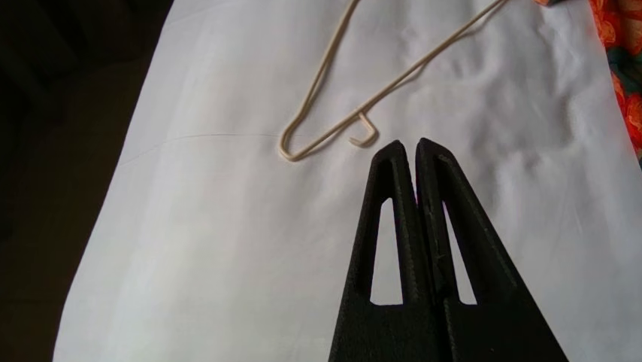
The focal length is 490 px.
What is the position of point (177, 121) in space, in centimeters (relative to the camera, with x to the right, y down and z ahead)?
(-10.7, -4.5, 37.5)

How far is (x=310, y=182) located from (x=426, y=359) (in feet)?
0.887

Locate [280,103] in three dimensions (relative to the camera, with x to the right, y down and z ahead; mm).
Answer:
(-31, -61, 382)

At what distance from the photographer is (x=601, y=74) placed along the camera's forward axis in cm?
38.2

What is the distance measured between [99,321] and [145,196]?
0.083 metres

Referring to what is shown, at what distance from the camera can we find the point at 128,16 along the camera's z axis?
1260 millimetres

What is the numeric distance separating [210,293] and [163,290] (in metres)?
0.029

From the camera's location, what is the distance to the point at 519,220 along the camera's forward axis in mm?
313

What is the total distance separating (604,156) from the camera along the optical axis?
0.336m

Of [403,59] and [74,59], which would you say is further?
[74,59]

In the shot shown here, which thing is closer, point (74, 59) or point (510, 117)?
point (510, 117)

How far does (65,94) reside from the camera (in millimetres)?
1324

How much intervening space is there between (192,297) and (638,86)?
361 mm

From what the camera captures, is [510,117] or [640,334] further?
[510,117]

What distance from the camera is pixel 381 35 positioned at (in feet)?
1.388

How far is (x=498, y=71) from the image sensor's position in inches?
15.36

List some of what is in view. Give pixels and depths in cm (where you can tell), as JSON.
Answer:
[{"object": "bed", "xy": [202, 263], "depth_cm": 31.1}, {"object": "hanger", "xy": [367, 45]}]

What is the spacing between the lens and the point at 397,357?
0.073m
